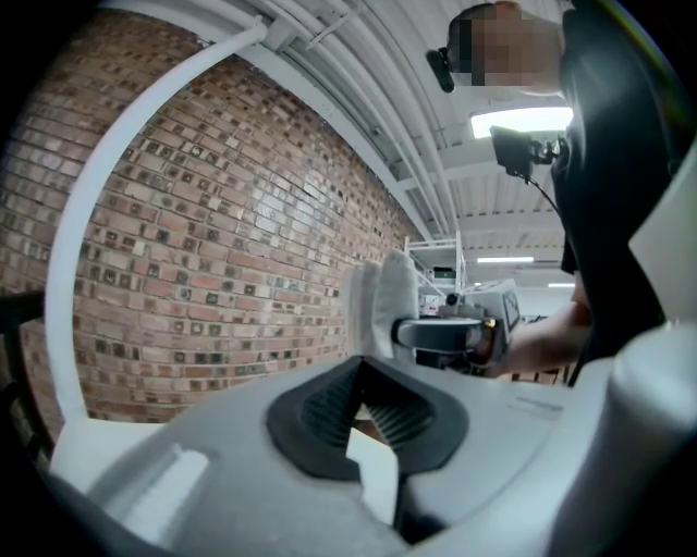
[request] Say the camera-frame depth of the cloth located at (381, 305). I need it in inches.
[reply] From the viewpoint of this photo, the cloth located at (381, 305) is 5.7 in away.
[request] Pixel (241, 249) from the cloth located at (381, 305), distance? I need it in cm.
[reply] As the crow flies, pixel (241, 249) to the cloth located at (381, 305) is 70.4 cm.
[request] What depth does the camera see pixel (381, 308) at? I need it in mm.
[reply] The distance between the lens and pixel (381, 308) is 144 mm.
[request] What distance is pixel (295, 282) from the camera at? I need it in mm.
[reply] Pixel (295, 282) lies at roughly 840 mm from the camera.
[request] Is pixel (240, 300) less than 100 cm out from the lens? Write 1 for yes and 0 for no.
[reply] 1
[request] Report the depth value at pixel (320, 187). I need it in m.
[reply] Pixel (320, 187) is at a depth of 0.961 m.
